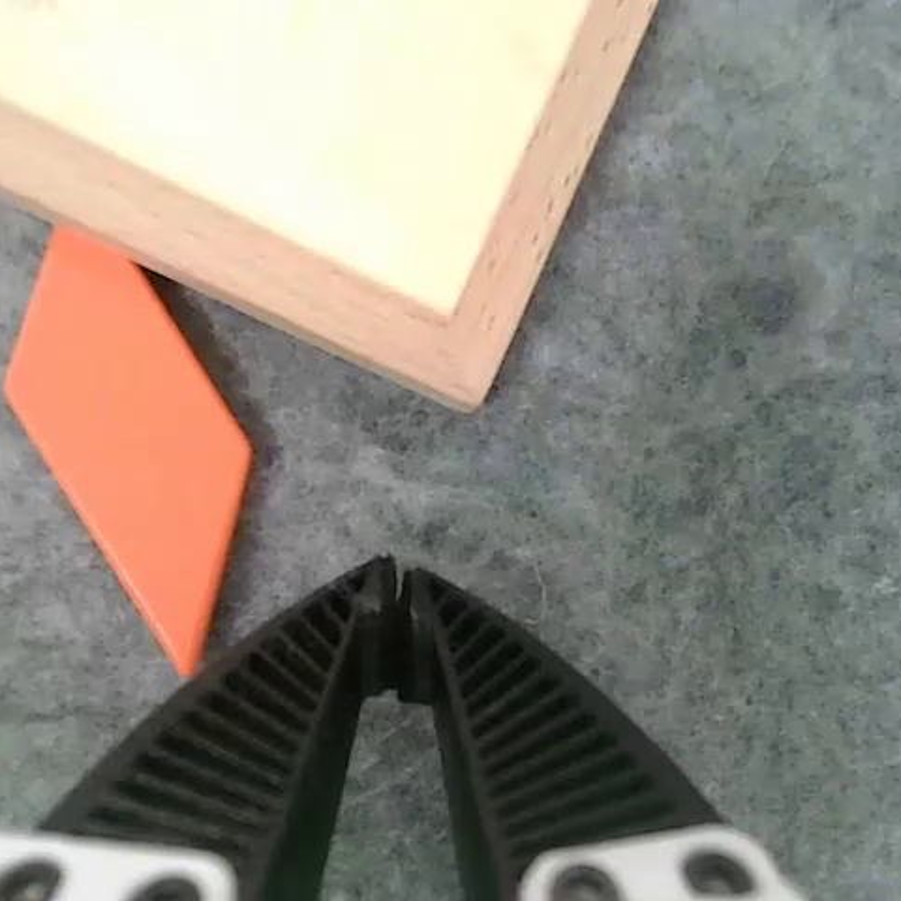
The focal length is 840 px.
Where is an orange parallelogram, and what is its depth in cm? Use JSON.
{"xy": [130, 442], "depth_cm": 12.3}
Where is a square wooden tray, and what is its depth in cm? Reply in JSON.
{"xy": [226, 254], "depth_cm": 13.3}
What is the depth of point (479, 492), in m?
0.139
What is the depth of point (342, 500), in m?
0.135
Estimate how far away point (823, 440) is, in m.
0.151
